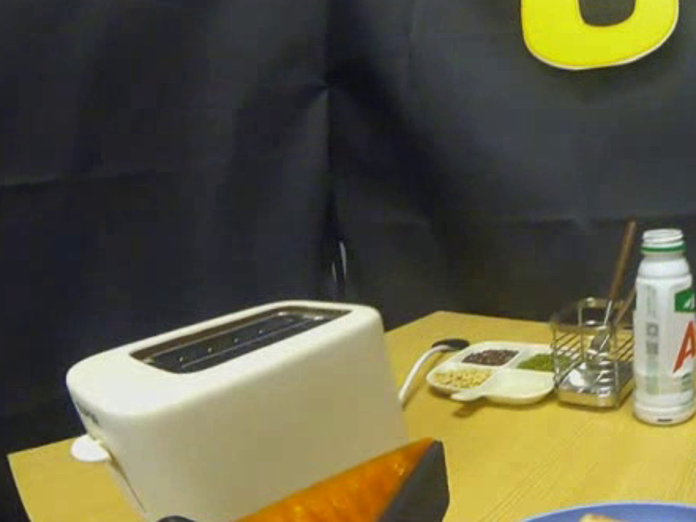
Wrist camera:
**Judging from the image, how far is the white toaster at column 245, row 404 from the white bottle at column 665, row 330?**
Roughly 34.0 centimeters in a straight line.

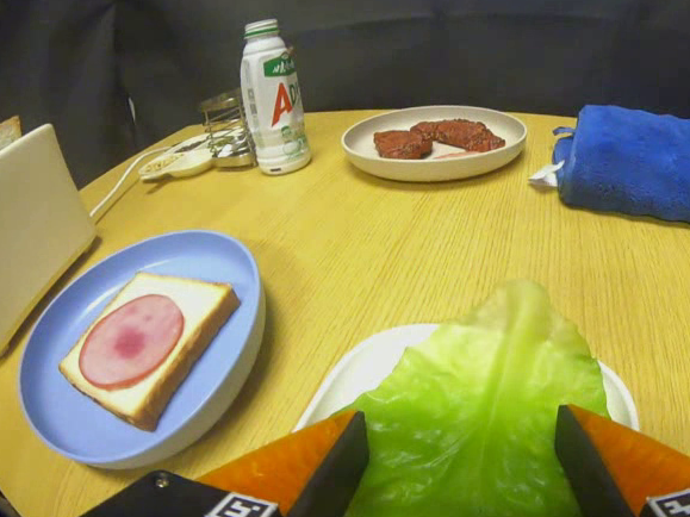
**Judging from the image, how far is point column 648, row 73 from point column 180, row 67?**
Roughly 101.5 centimeters in a straight line.

